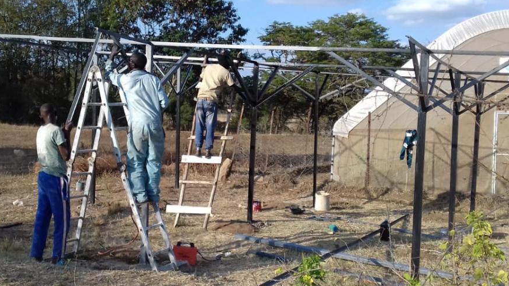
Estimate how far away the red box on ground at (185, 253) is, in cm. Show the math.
Endpoints: (173, 253), (198, 253)
Physical size ≈ 28.8 cm
Size in pixels = 198 − 173 = 25 px
Focal length ≈ 580 px
Depth = focal length × physical size ÷ size in pixels = 580 × 28.8 ÷ 25 = 668.2 cm
